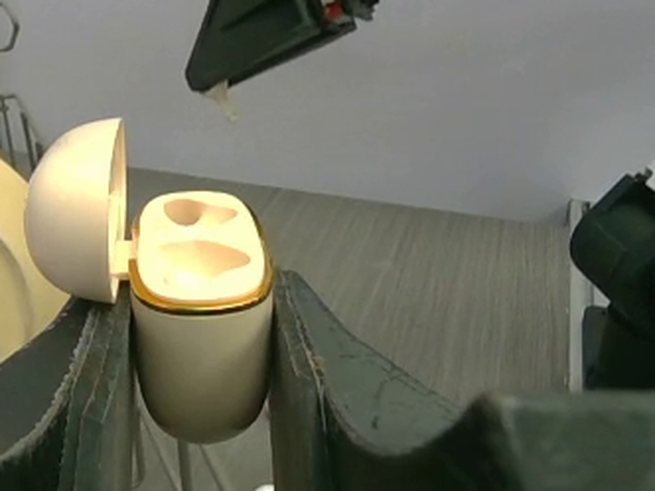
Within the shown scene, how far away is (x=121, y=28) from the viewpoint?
2.817 ft

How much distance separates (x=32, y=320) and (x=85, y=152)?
0.328 m

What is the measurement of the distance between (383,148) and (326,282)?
218 mm

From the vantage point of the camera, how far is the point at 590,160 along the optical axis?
80.0 cm

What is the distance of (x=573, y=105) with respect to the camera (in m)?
0.778

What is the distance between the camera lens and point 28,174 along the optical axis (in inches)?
34.40

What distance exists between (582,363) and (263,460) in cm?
24.7

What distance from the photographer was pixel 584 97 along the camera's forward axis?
0.772 metres

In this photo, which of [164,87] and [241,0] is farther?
[164,87]

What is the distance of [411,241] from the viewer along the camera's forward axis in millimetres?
757

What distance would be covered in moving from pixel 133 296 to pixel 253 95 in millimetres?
761

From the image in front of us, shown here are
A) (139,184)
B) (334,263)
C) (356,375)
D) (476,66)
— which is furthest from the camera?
(139,184)

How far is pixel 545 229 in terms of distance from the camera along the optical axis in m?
0.788

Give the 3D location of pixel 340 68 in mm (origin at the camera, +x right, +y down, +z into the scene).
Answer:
(12, -187, 815)

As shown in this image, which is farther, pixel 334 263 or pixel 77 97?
pixel 77 97

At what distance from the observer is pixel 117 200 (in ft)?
0.405

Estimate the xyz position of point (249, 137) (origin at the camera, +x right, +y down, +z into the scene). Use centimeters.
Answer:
(-9.0, -12.4, 87.7)

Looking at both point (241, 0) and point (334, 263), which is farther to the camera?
point (334, 263)

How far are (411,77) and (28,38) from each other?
0.468m

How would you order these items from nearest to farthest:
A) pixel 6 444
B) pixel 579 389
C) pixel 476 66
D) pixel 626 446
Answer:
pixel 626 446, pixel 6 444, pixel 579 389, pixel 476 66

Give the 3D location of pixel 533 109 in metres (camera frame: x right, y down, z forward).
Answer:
(0.200, -0.135, 0.788)

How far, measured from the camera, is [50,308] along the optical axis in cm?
42.1

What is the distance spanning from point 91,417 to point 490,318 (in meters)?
0.587
